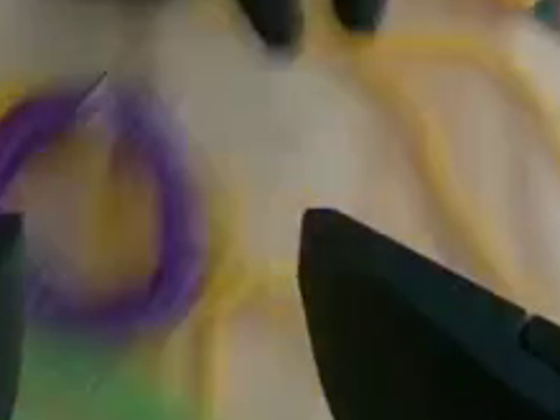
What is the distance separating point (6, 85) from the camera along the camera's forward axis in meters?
0.185

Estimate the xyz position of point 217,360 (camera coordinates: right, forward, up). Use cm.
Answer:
(-1.3, 16.8, -2.9)

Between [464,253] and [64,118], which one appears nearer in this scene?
[64,118]

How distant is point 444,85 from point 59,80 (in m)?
0.092

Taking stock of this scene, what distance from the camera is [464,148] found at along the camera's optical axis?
0.664 feet

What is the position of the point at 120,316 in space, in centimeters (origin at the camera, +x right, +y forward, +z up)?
(-3.0, 15.6, -2.0)

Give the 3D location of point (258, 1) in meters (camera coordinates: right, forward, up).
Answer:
(-0.004, 0.161, 0.040)

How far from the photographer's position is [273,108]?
0.645ft

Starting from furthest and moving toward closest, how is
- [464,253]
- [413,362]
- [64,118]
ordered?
1. [464,253]
2. [64,118]
3. [413,362]

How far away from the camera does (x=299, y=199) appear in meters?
0.187

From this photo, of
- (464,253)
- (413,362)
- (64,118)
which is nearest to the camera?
(413,362)

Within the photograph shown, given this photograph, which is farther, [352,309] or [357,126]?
[357,126]

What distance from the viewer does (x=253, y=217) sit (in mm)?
183

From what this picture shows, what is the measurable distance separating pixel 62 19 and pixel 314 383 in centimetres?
10.2

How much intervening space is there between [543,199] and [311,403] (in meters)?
0.072

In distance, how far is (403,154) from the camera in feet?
0.651

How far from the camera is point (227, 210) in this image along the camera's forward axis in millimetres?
182

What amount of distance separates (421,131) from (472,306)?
12.2cm

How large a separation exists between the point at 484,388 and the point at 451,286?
0.058ft

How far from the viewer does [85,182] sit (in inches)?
6.88

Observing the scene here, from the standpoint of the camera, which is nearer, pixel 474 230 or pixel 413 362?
pixel 413 362

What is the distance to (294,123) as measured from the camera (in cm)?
19.6

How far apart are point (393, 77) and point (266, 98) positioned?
0.105ft
